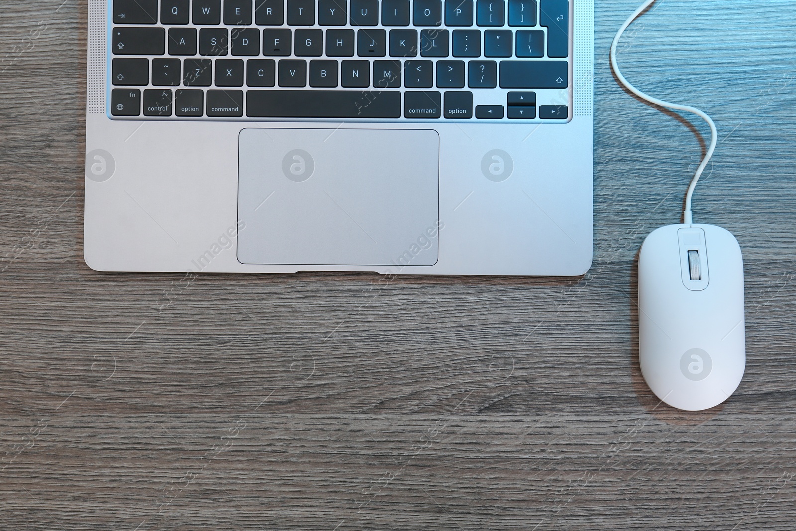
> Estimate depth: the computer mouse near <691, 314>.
Around 13.5 inches
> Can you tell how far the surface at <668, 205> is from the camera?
Around 14.7 inches
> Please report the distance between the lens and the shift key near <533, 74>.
Around 14.2 inches
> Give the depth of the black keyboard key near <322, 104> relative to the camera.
Around 14.2 inches
